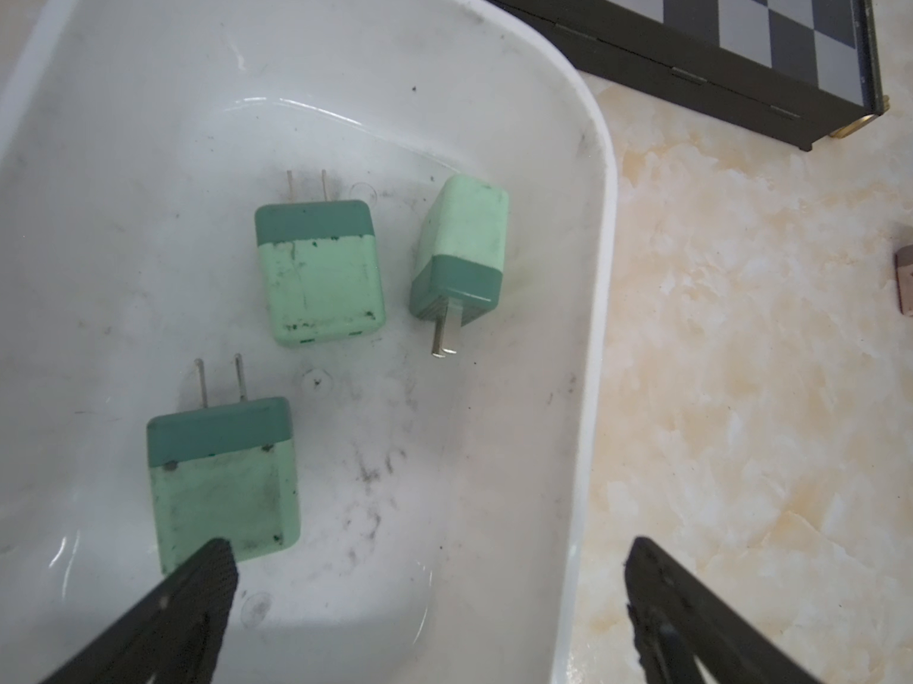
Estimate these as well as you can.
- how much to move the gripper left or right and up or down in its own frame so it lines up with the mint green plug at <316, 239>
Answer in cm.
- left 4.1cm and up 5.4cm
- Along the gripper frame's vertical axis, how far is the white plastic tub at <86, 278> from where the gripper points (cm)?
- up 4.8cm
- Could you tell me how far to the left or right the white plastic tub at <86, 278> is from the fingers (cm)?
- left 10.7cm
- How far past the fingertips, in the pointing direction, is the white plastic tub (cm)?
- 5.5cm
